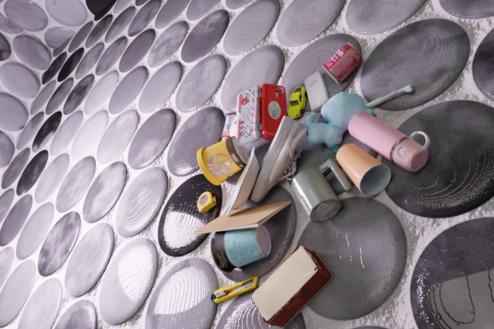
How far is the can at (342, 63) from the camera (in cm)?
115.0
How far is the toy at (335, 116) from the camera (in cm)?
105.1
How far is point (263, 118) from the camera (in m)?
1.193
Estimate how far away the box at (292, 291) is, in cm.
91.5
